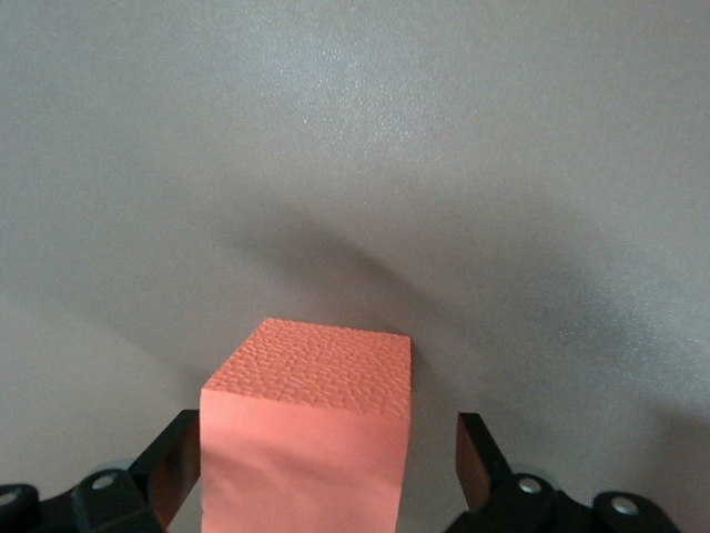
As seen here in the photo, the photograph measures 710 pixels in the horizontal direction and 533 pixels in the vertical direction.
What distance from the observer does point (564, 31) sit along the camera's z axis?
146mm

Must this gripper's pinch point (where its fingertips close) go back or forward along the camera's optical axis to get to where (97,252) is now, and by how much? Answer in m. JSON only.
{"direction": "forward", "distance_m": 0.019}

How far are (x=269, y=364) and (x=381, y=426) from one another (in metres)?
0.044

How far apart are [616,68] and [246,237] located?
0.148 m

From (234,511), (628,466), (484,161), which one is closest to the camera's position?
(234,511)

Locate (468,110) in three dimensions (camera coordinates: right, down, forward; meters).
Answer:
(0.040, -0.058, 0.155)

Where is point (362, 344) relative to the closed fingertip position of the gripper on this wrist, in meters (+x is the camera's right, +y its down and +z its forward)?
(0.012, -0.034, 0.000)

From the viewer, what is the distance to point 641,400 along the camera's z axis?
6.74 inches

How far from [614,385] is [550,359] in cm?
2.8

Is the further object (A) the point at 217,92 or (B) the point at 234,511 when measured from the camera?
(A) the point at 217,92

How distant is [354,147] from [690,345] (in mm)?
150

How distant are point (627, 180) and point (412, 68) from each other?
0.287 ft

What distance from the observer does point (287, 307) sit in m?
0.179

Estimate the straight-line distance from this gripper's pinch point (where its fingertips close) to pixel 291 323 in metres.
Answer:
0.046

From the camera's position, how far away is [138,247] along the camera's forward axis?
18.0 cm

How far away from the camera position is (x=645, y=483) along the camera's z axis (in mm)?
179

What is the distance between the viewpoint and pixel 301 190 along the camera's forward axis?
0.550 ft

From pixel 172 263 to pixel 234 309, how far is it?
32 mm

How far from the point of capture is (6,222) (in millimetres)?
185

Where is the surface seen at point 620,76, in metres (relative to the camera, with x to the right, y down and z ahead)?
(0.090, -0.067, 0.147)

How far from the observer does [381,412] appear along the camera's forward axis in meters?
0.123

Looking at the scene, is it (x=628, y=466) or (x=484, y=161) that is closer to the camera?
(x=484, y=161)

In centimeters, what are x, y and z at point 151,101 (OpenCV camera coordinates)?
(-8.1, -6.6, 16.6)

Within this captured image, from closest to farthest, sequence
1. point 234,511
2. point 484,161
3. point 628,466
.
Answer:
point 234,511 → point 484,161 → point 628,466

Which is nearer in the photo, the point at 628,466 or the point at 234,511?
the point at 234,511

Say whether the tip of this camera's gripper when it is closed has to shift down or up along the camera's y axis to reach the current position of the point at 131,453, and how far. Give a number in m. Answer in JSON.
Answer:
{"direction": "down", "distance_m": 0.025}

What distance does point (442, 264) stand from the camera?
0.168 meters
